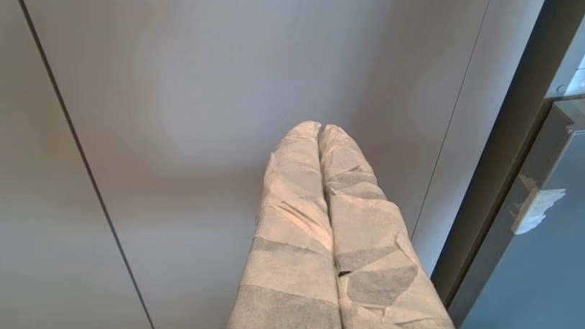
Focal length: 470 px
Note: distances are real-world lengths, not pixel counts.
Q1. Find the distance between pixel (526, 98) and pixel (459, 31).
A1. approximately 169 millimeters

Q2. What is the distance between the camera and pixel (166, 281)?
A2. approximately 771 millimeters

Q3. Range to pixel (115, 52)?
A3. approximately 459 millimeters

Q4. Guess how far pixel (459, 31) is from the lens.
A4. approximately 531 millimeters

Q5. Compute the depth of pixel (526, 98) in camera coordinates.
A5. approximately 629 millimeters

Q6. From where this photo was taken, how far away is pixel (565, 143)?
A6. approximately 578 millimeters

Q7. how much further back is pixel (483, 293) compared to pixel (65, 256)
A7. approximately 158 millimeters

Q8. Quick check: how far is pixel (115, 52) from pixel (166, 281)?
A8. approximately 438 millimeters

